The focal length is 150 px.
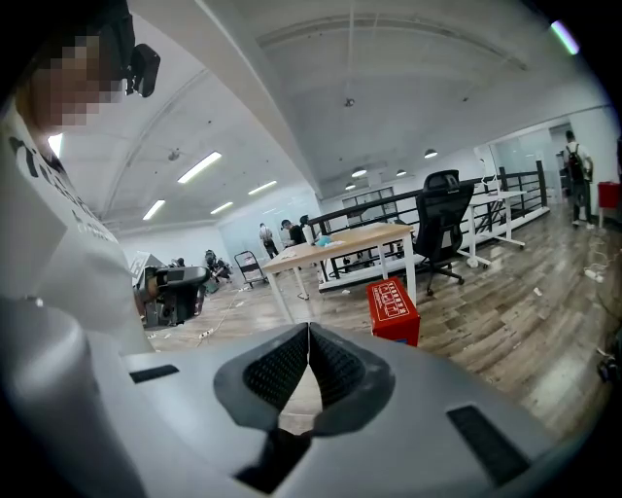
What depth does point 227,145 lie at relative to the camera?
2977 mm

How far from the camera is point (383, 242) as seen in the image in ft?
3.348

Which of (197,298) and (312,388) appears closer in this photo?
(197,298)

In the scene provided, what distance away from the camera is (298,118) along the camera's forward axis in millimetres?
2682

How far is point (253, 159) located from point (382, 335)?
515.0 cm

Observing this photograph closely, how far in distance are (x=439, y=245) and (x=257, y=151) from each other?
474.4 cm

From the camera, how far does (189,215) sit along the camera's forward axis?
16.035 feet

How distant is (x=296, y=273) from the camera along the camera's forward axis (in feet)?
6.392

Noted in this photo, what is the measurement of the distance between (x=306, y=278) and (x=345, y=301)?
1240 mm

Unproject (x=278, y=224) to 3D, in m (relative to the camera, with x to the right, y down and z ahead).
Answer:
(-1.255, -1.158, 5.876)

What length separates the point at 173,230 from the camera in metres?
4.327

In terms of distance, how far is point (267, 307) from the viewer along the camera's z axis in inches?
83.26

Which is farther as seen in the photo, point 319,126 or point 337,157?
point 337,157

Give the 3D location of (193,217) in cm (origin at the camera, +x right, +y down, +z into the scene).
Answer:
(-474.9, -145.1, 507.4)

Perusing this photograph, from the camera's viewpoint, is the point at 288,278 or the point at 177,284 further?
the point at 288,278

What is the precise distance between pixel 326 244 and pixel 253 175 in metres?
5.012

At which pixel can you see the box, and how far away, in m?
[394, 309], 0.572 m

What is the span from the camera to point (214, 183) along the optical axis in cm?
431.8
